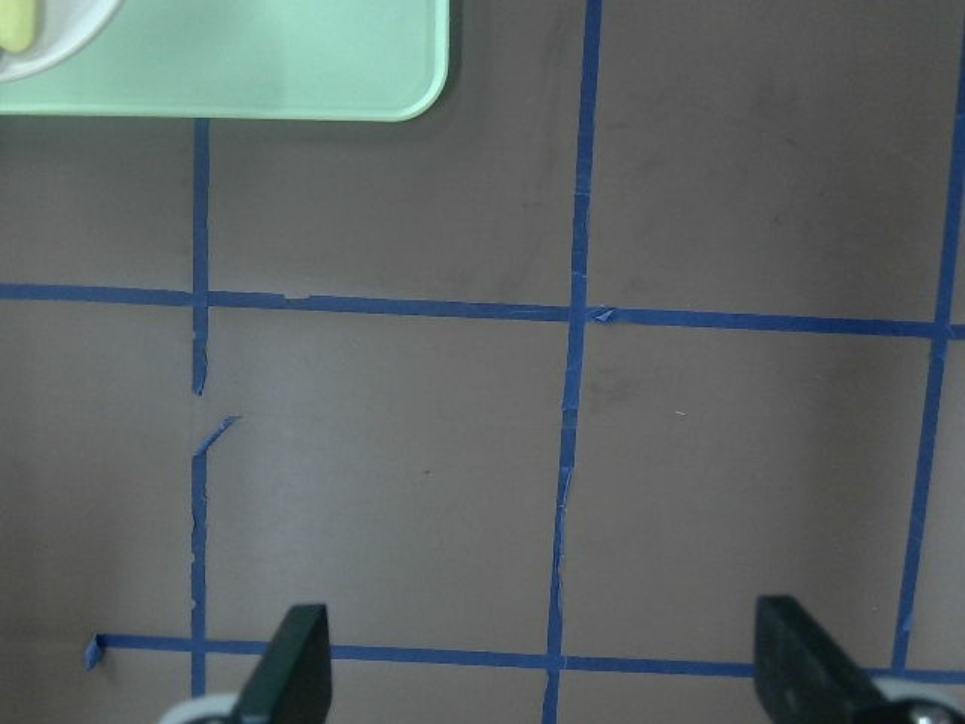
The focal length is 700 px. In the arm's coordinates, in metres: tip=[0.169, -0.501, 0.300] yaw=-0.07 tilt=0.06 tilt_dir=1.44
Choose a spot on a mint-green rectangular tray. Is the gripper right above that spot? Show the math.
Mint-green rectangular tray: pixel (192, 59)
Where the gripper would land: (507, 431)
Gap right in the image ≈ -0.190 m
Gap up in the image ≈ 0.238 m
Image right, in the arm's axes = (cos(yaw), sin(yaw)) = (cos(-0.07), sin(-0.07)) = (0.998, -0.070)
Image up, in the arm's axes = (-sin(yaw), cos(yaw)) = (0.070, 0.998)
Move = gap right * image right + gap up * image up = -0.190 * (0.998, -0.070) + 0.238 * (0.070, 0.998) = (-0.173, 0.251) m
Target = tip + move = (0.169, -0.501) + (-0.173, 0.251) = (-0.004, -0.250) m
Length of the move = sqrt((-0.173)^2 + 0.251^2) = 0.305 m
Lined up (within 0.02 m)? 0.305 >= 0.02, so no
